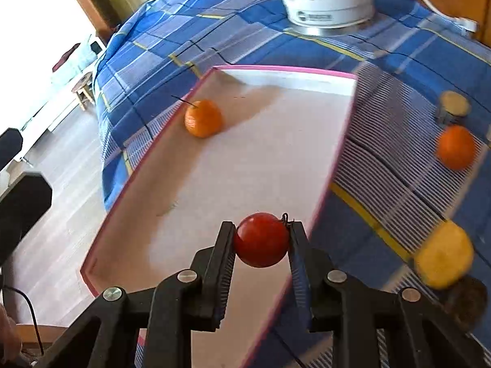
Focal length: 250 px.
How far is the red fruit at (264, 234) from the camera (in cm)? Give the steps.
Physical size ≈ 2.6 cm
Endpoints: (249, 266), (274, 215)
Size in pixels = √((274 − 249)² + (266 − 215)²) = 57 px
Distance = focal length × physical size ÷ size in pixels = 250 × 2.6 ÷ 57 = 11.4 cm
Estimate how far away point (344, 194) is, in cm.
19.4
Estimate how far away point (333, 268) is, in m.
0.09
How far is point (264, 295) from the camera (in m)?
0.17
